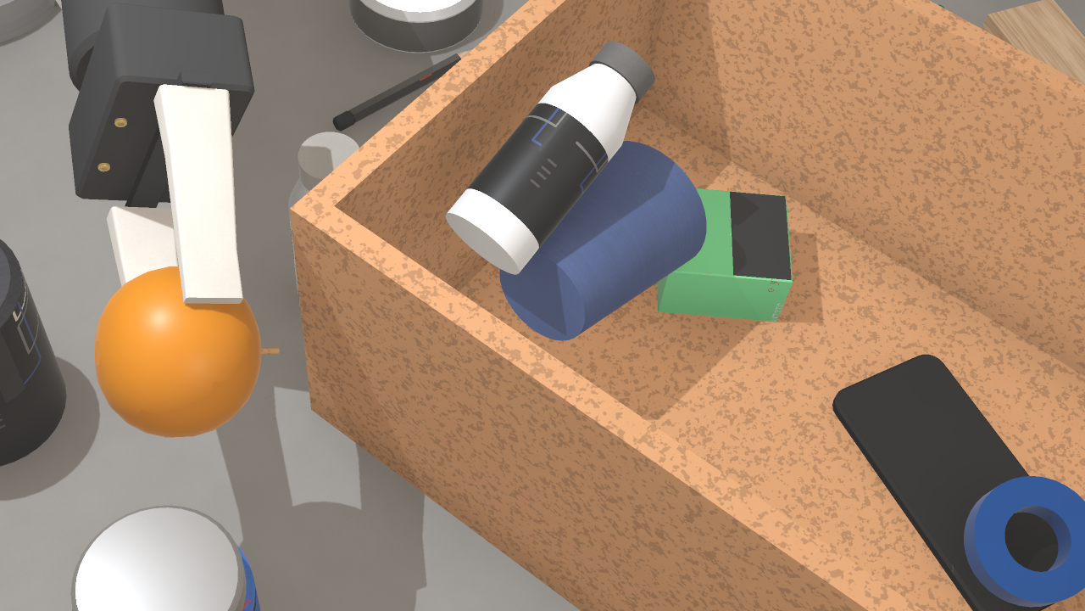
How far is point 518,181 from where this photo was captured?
0.633 metres

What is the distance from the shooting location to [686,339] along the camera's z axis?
2.511 ft

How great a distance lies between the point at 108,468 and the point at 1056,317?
1.664 feet

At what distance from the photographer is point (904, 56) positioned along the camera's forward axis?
705 millimetres

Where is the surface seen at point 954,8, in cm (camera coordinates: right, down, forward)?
(27.7, -20.0, 93.7)

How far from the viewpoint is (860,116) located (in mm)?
751

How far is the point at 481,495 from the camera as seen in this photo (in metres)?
0.658

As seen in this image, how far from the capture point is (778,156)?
0.812 m

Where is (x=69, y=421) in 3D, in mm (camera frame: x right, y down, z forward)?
(-241, 59, 709)

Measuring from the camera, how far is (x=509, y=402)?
0.575m

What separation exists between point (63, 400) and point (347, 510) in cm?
15.5

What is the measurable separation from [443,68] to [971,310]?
34.6cm

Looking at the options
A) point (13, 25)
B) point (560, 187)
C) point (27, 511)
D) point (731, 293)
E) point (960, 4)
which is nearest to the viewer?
point (560, 187)

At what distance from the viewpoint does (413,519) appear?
0.694m

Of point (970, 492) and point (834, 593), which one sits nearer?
point (834, 593)

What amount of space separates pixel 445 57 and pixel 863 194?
273 millimetres

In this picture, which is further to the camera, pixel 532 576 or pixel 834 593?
pixel 532 576
